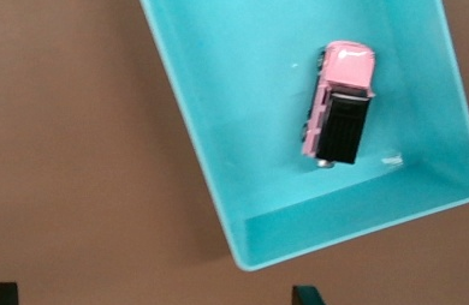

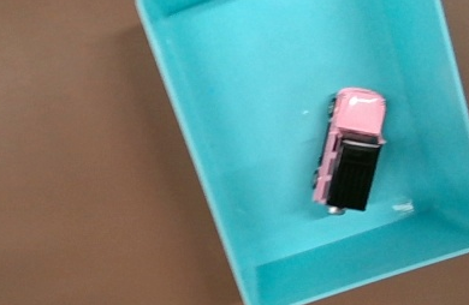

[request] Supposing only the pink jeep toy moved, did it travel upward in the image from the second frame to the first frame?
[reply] Yes.
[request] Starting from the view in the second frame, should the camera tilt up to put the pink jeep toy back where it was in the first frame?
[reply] No.
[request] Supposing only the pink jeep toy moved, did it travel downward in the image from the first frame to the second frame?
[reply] Yes.
